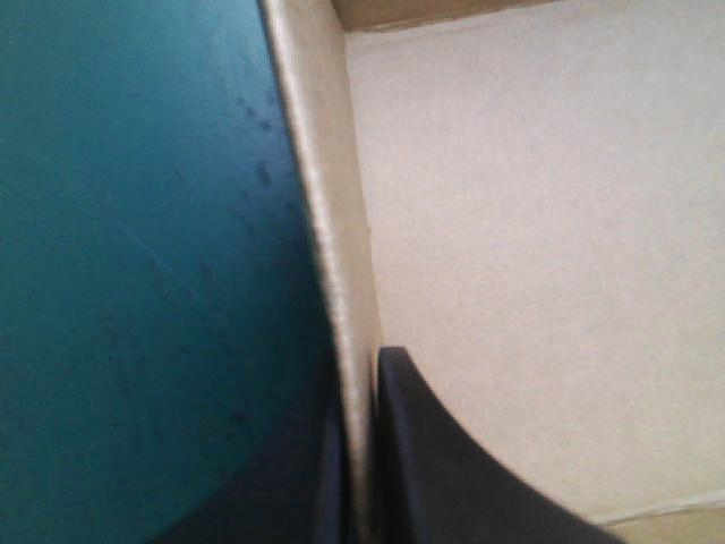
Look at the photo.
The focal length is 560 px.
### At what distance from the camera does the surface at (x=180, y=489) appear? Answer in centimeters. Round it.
Somewhere near 19 cm.

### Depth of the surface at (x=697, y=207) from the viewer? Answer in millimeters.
About 184 mm.

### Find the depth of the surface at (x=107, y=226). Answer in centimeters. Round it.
18 cm or so.

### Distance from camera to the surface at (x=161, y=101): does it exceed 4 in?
Yes

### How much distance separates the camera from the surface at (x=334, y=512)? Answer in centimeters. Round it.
It's roughly 7 cm from the lens.

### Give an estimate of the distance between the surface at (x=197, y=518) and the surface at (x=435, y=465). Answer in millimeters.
Straight line: 30 mm.

